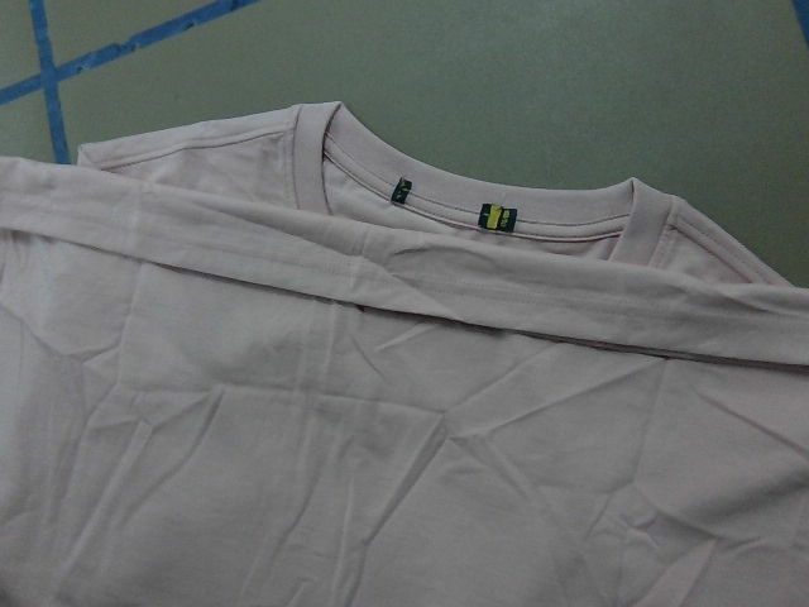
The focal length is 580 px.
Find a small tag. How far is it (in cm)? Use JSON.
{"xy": [496, 218], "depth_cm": 28.1}
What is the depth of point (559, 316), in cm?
27.0
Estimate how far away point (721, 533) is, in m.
0.248
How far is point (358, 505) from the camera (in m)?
0.280
